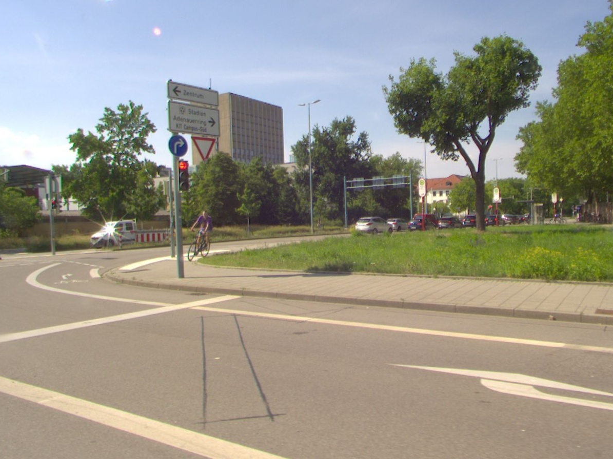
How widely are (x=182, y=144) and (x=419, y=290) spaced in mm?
7766

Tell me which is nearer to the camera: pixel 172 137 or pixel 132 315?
pixel 132 315

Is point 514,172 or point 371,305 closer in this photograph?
point 371,305

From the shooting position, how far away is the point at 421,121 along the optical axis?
27.4 metres

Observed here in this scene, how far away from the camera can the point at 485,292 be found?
31.9 ft

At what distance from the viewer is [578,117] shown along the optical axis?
38453mm

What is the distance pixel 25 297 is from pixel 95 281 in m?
3.21

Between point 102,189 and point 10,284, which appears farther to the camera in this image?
point 102,189

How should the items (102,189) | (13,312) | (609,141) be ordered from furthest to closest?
(102,189) → (609,141) → (13,312)

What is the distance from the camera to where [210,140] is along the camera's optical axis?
14685 mm

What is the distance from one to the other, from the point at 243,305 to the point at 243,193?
6329cm

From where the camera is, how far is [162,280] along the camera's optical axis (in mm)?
13771

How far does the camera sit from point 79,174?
5604 cm

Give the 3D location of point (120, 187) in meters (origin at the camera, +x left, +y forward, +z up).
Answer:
(19.02, 53.21, 4.15)

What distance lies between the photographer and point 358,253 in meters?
16.2

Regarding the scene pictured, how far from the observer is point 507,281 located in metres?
10.9

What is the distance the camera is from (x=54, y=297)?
39.0 ft

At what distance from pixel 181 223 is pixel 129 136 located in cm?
1982

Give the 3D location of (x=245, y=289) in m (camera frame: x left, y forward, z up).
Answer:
(1.37, 11.59, -1.32)

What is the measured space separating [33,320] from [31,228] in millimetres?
57961

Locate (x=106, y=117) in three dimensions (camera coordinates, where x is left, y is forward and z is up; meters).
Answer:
(22.78, 59.12, 12.34)

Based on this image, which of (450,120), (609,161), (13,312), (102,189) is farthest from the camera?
(102,189)

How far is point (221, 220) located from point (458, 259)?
6047 cm
